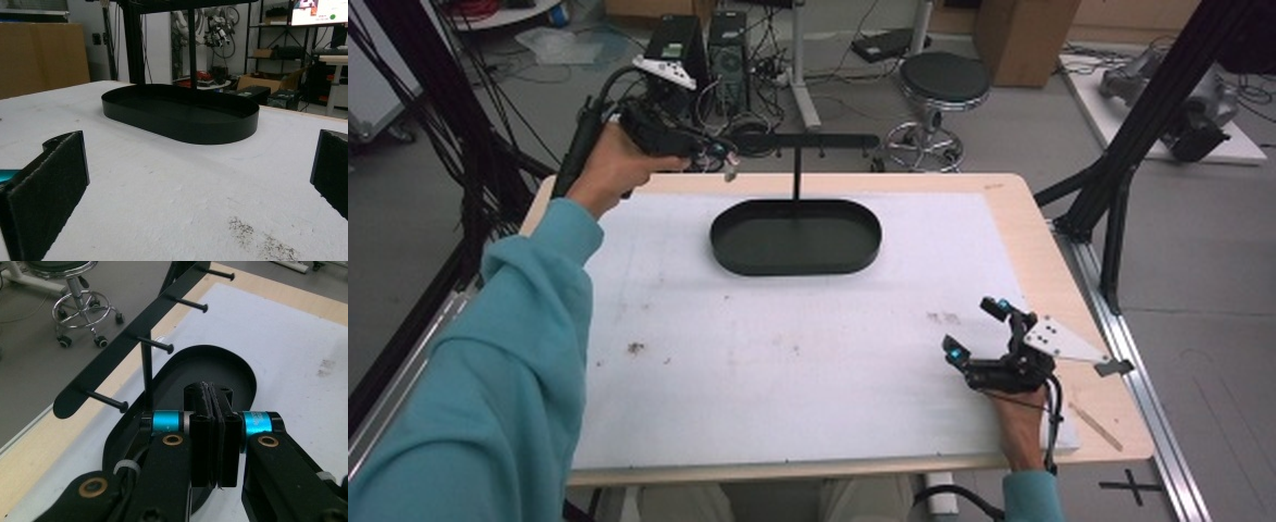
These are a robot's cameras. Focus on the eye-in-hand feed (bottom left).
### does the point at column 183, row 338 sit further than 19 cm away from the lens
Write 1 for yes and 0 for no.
1

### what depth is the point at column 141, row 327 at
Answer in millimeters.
219 mm

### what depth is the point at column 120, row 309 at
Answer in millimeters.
1532 mm

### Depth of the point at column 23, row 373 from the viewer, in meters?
1.253 m

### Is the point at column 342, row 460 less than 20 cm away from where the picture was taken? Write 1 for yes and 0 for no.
0

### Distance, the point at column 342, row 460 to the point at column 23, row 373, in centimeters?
139.6 cm

